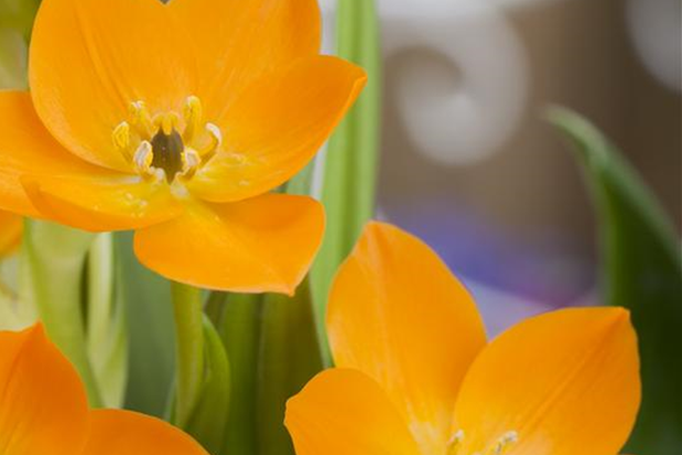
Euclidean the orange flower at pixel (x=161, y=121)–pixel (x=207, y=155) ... 0.6cm
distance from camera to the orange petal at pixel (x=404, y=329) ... 22.3cm
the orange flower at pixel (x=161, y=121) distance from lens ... 22.3cm
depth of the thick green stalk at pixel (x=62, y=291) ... 24.5cm
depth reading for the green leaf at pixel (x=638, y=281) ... 29.3cm
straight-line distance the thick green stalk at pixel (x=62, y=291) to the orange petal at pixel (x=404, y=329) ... 4.2cm
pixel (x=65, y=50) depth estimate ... 21.9cm
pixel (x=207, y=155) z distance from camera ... 22.1cm
